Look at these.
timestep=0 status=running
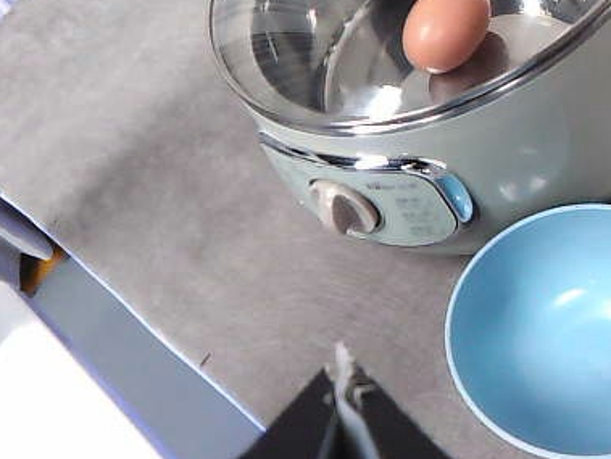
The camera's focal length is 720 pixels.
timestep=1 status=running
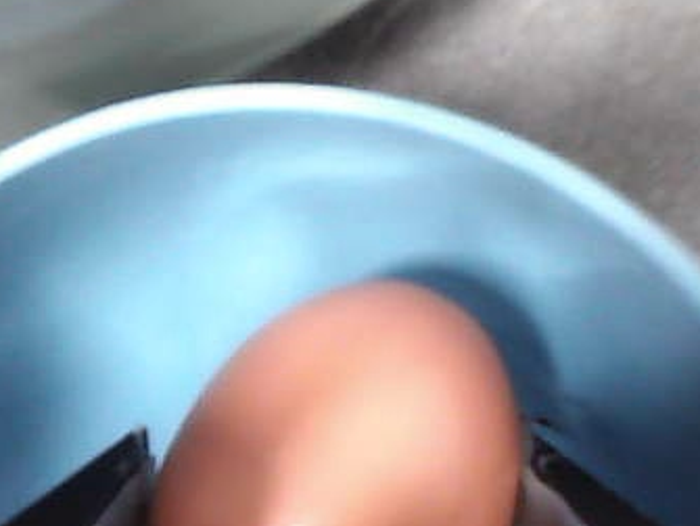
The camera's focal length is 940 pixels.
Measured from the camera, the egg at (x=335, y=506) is one hundred two millimetres away.
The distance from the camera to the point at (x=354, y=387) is one hundred nine millimetres.
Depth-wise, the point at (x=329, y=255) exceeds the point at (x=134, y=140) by thirty millimetres.
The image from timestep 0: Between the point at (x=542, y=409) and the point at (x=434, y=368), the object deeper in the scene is the point at (x=434, y=368).
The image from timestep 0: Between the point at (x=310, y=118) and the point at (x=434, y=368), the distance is one hundred fifty-three millimetres.
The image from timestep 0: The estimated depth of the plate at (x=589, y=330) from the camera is three hundred fifty-five millimetres.
